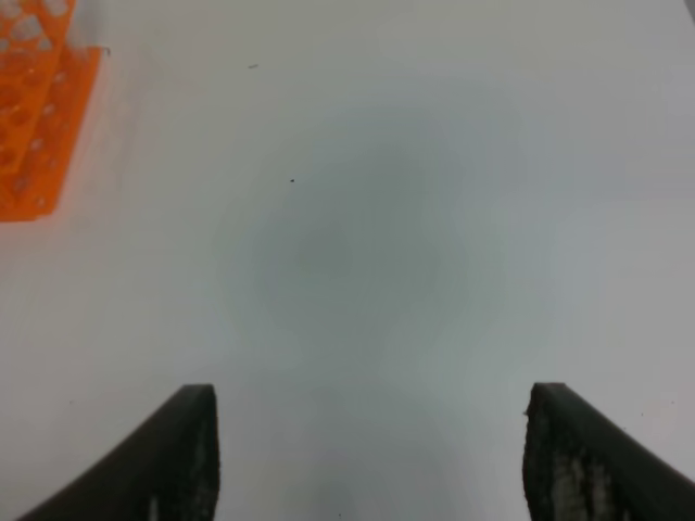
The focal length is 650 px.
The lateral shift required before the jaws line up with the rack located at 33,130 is 0.20 m left.
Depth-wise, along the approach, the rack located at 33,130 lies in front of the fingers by 0.32 m.
